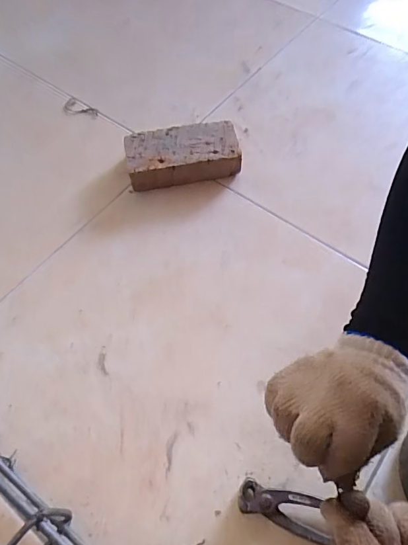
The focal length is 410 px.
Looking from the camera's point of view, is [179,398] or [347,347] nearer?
[347,347]

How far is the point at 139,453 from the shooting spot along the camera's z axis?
467mm

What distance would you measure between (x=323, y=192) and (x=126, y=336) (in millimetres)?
376

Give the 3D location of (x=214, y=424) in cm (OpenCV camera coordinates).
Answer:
(1.3, 17.8, 48.2)

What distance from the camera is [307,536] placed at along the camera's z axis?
1.375ft

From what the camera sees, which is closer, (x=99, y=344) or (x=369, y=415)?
(x=369, y=415)

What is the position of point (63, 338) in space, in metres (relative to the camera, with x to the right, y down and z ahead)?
(-0.184, 0.086, 0.535)

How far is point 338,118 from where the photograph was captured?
2.453ft

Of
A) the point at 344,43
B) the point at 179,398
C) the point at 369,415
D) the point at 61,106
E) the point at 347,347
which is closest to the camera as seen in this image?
the point at 369,415

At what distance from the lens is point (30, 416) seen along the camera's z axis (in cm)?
48.6

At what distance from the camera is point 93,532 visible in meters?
0.429

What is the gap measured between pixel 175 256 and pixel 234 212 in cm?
12.1

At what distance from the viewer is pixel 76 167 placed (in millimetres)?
695

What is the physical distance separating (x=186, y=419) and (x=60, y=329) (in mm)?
203

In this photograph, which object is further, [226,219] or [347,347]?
[226,219]

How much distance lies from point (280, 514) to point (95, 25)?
3.814ft

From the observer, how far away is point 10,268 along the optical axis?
586mm

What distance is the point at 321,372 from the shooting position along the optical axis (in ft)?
1.151

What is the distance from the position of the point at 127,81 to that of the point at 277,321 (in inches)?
39.50

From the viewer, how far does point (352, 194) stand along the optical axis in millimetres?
642

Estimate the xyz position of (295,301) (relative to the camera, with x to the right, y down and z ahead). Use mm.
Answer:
(122, 39, 549)

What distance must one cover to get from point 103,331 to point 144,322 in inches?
2.16

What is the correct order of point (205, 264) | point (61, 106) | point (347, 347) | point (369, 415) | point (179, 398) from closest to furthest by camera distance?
point (369, 415)
point (347, 347)
point (179, 398)
point (205, 264)
point (61, 106)
